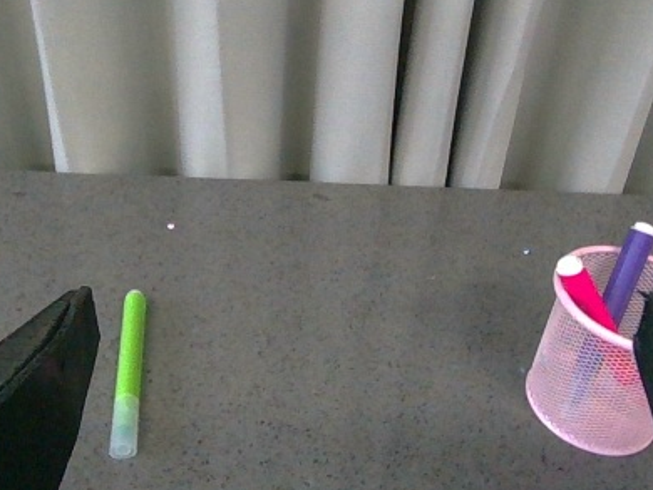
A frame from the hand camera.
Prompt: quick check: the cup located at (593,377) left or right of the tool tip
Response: Right.

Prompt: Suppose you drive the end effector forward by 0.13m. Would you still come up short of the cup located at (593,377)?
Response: yes

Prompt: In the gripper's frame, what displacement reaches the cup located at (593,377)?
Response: 0.160m to the right, 0.220m down and 0.194m forward.

